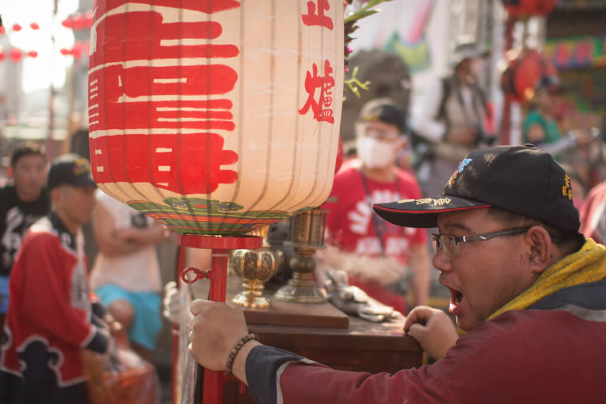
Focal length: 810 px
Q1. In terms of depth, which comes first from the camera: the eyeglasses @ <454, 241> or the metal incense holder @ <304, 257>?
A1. The eyeglasses

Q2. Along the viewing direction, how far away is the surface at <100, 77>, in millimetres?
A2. Approximately 1130 mm

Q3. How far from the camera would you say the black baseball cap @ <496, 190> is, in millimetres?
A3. Approximately 1136 mm

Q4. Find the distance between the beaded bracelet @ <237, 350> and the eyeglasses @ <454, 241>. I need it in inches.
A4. Approximately 13.8 in

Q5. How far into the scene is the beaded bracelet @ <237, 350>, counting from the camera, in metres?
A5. Approximately 1.164 m

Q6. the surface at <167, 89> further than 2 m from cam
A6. No

